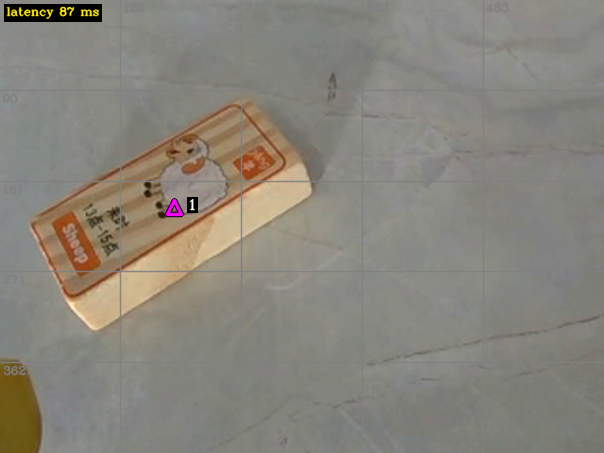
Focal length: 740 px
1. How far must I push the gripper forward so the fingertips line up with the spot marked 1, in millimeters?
Approx. 74 mm.
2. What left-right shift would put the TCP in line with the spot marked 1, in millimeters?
Roughly 51 mm to the left.
